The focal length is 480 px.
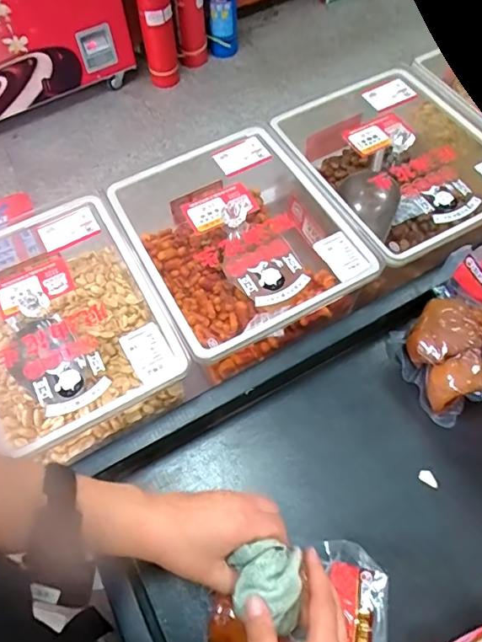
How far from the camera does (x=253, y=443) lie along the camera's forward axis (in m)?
0.576

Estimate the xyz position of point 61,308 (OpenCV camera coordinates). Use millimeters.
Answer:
(-238, -16, 625)

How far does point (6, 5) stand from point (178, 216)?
1.023 metres

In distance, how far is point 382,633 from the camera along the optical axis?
1.550 feet

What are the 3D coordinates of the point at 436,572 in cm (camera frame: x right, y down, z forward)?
(20.0, 25.8, 50.6)

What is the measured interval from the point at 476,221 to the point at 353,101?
0.274m

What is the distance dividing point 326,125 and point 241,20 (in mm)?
1338

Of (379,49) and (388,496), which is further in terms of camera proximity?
(379,49)

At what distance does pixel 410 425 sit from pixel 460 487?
0.081 m

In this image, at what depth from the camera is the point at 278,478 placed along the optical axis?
0.561 meters

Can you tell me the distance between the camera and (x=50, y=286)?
0.551 metres

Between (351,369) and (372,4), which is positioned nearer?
(351,369)

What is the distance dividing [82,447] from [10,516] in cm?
21.4

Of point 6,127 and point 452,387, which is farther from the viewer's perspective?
point 6,127

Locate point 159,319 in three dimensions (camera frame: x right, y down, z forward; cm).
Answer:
(-8.9, -0.1, 51.8)

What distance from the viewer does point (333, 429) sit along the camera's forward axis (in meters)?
0.582

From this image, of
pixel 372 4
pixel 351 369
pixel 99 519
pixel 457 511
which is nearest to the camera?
pixel 99 519

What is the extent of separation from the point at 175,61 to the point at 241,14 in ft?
1.022

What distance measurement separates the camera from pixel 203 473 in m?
0.559

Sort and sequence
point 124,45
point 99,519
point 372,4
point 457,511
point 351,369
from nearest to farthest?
point 99,519, point 457,511, point 351,369, point 124,45, point 372,4

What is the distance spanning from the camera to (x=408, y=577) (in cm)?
50.4

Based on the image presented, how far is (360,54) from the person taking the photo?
6.327 ft

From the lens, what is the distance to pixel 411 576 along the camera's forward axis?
50.5cm
